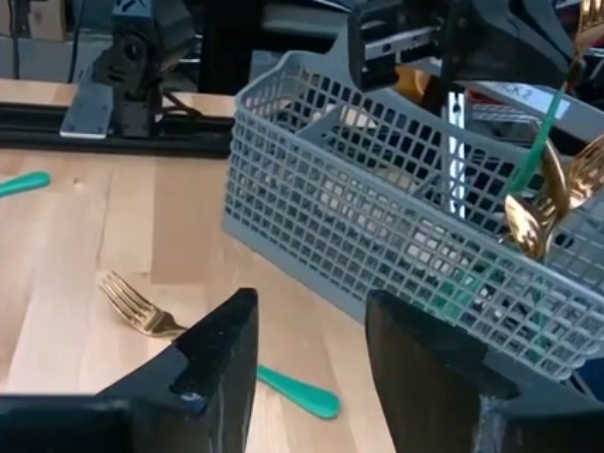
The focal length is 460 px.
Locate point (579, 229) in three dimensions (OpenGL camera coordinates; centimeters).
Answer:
(21.6, -0.2, -38.0)

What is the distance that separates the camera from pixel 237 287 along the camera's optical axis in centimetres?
41.2

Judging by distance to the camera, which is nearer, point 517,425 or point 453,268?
point 517,425

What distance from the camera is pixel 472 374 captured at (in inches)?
2.64

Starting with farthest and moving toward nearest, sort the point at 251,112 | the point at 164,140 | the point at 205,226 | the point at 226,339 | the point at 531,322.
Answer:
the point at 164,140 → the point at 205,226 → the point at 251,112 → the point at 531,322 → the point at 226,339

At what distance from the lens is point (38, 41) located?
2489mm

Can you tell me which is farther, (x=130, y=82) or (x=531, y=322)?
(x=130, y=82)

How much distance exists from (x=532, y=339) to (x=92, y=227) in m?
0.382

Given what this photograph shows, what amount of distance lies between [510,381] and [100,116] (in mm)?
559

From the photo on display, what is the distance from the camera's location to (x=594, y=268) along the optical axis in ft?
1.258

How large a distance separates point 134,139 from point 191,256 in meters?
0.188

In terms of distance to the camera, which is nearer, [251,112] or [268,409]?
[268,409]

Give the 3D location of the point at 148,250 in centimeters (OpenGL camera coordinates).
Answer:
(-14.5, -2.3, -42.0)

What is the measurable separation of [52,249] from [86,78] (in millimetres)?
298

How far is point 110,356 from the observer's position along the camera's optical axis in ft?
1.078

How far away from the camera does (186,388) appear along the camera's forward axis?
0.059 meters

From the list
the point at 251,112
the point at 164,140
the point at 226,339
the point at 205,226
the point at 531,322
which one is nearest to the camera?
the point at 226,339

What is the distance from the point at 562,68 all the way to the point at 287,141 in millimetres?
192

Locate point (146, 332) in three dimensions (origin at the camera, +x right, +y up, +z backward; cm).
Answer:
(-12.4, -8.4, -34.9)

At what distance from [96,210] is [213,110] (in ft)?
0.865

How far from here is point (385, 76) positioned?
1.067 feet

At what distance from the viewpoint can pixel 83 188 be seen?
1.525 ft

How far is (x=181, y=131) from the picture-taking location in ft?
1.837
